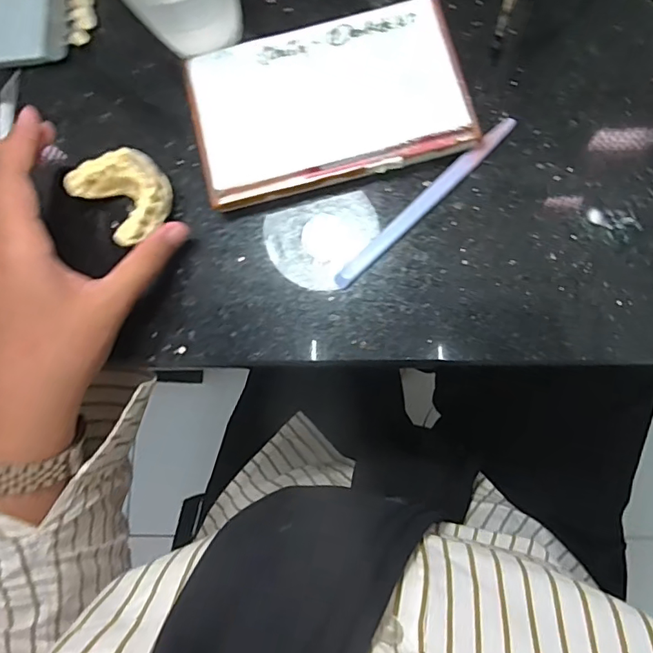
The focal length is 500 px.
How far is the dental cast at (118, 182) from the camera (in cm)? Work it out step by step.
Endpoints: (82, 162), (152, 233)
Real span ~ 5.6 cm
Span in the image = sqrt((152 - 82)**2 + (233 - 162)**2) = 100 px
Distance from the camera = focal length * real span / span in the image = 500 * 5.6 / 100 = 28.0 cm
